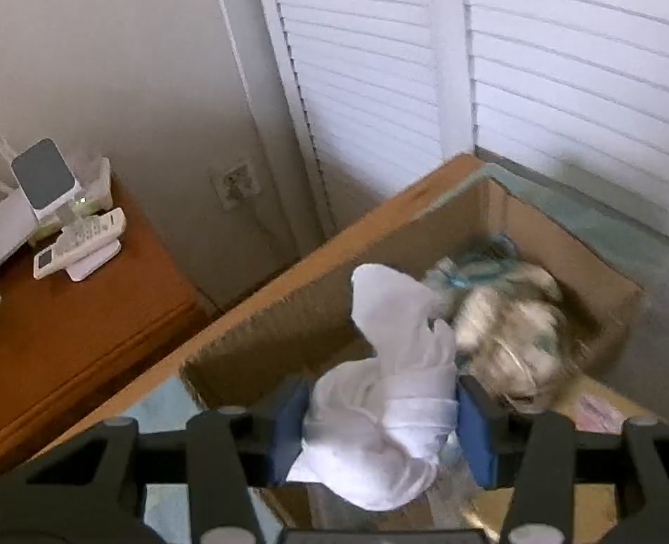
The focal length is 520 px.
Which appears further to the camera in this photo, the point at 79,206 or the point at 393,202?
the point at 79,206

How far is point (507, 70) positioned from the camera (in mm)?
417

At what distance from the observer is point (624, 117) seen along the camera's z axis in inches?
13.48

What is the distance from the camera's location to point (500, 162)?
19.45 inches

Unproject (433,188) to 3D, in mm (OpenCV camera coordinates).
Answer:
(87, -73, 452)

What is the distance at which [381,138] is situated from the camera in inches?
28.27

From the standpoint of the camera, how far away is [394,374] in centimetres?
13.8

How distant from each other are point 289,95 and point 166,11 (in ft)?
0.851

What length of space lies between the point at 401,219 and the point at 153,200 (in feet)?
1.915

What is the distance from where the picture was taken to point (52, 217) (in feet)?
2.073

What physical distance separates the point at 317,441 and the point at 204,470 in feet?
0.186

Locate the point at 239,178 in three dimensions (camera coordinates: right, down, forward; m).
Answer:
(-0.179, -0.172, 0.961)

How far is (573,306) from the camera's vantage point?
310mm

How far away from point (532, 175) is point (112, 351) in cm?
43.6

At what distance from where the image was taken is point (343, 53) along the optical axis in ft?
2.222

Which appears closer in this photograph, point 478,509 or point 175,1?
point 478,509

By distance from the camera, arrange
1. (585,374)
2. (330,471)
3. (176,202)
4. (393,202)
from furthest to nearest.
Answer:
(176,202)
(393,202)
(585,374)
(330,471)

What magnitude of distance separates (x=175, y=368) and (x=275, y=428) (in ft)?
0.933

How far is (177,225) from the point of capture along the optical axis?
926mm

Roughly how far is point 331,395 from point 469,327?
0.514ft

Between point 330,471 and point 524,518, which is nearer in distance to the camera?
point 524,518

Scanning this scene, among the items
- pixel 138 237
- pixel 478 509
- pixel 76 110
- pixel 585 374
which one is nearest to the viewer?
pixel 478 509

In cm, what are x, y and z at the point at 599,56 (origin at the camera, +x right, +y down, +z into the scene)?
(19.4, -16.1, 33.0)
